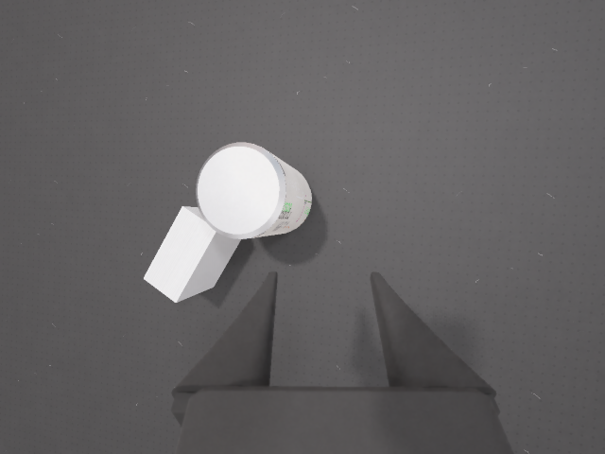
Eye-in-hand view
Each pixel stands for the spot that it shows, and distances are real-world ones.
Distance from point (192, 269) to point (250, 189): 0.106 m
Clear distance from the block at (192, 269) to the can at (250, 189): 0.011 m
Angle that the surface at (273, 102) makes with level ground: 0 deg
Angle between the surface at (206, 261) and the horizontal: 90 deg
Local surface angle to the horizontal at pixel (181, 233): 0 deg
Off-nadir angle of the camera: 13 deg
